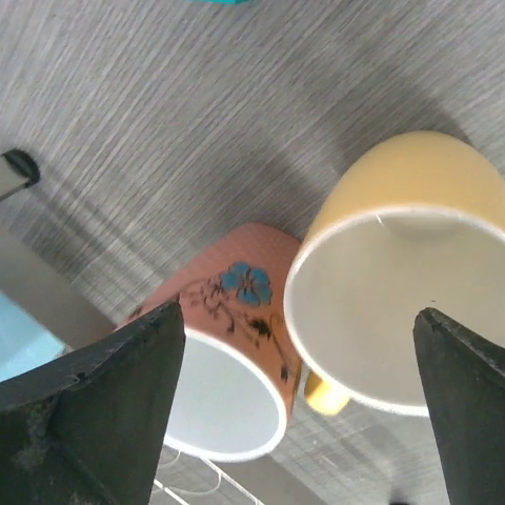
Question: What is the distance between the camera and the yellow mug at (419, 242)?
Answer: roughly 23.5 cm

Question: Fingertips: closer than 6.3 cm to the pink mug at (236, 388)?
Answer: no

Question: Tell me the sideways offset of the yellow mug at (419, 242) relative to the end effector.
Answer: right by 6.1 cm

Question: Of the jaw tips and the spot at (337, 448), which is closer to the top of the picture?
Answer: the jaw tips

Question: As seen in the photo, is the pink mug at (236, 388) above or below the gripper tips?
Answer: below

